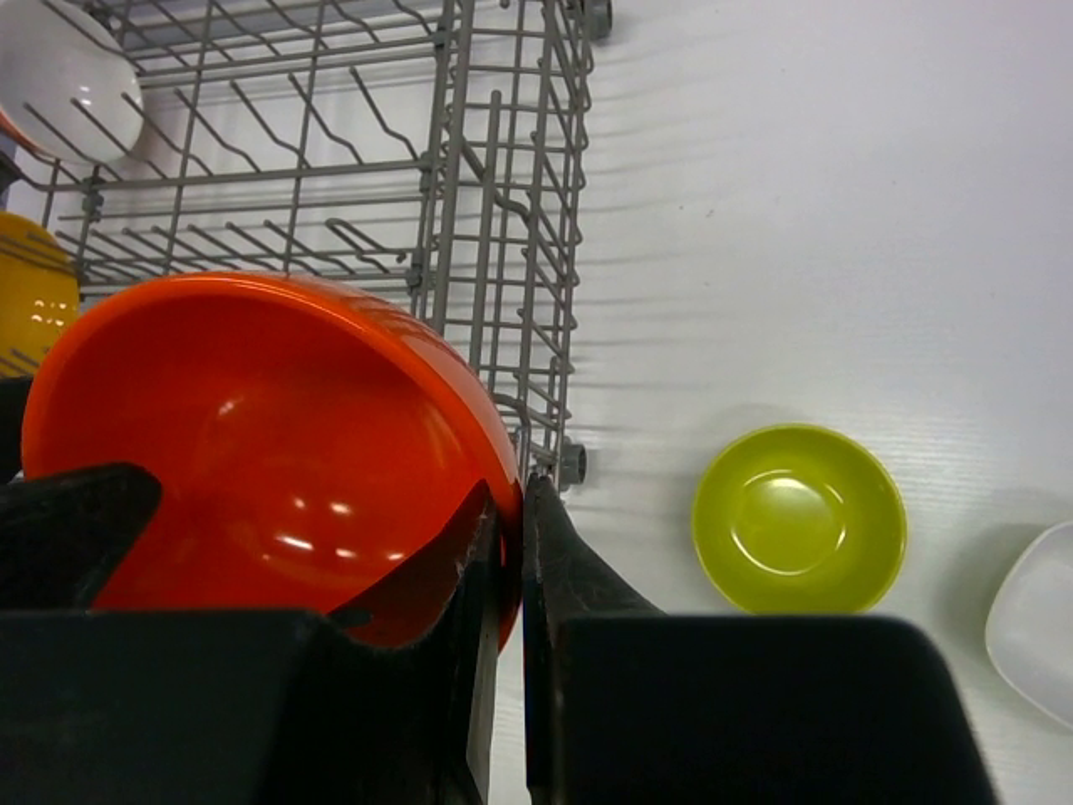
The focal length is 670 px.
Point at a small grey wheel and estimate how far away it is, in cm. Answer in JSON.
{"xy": [575, 457], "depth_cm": 41.2}
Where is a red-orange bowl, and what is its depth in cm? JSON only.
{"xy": [311, 428], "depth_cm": 18.0}
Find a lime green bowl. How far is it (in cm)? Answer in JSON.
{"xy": [798, 515], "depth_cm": 40.4}
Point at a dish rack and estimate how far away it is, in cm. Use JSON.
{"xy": [389, 146], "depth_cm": 50.5}
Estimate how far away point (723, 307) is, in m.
0.44
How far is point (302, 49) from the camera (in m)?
0.54
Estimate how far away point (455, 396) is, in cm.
12.0
